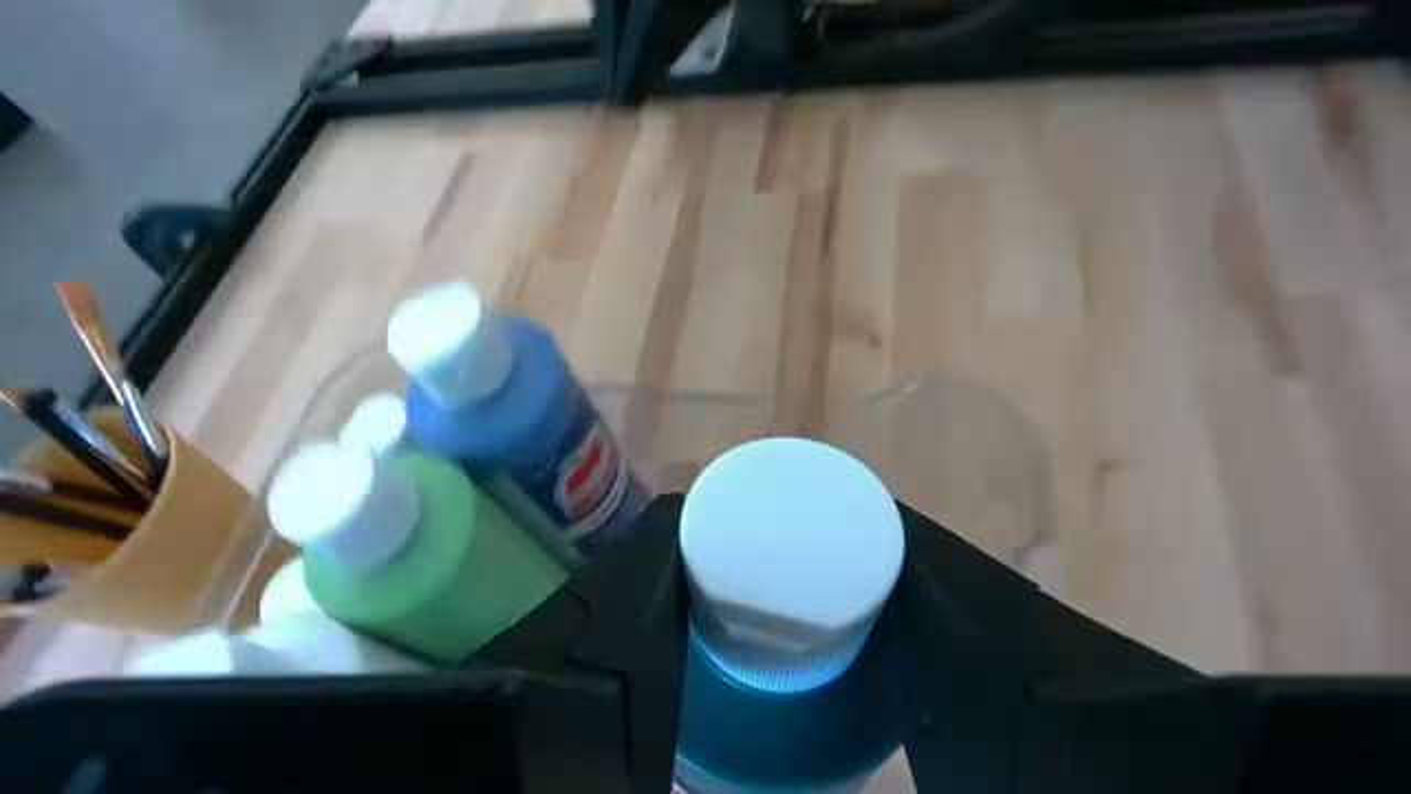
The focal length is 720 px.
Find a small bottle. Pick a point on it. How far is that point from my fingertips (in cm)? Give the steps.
Where the fingertips would meet: at (778, 528), depth ≈ 11.0 cm
Small bottle: at (428, 572), depth ≈ 18.1 cm
Forward = object depth - fingertip depth = 18.1 - 11.0 = 7.1 cm
Right of the fingertips ≈ -8.2 cm
Down from the fingertips ≈ 2.4 cm
Straight-line distance = √(forward² + right² + down²) = √(7.1² + (-8.2)² + 2.4²) = 11.1 cm
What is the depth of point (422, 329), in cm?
18.7
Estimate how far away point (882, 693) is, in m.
0.096
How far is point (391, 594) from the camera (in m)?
0.179
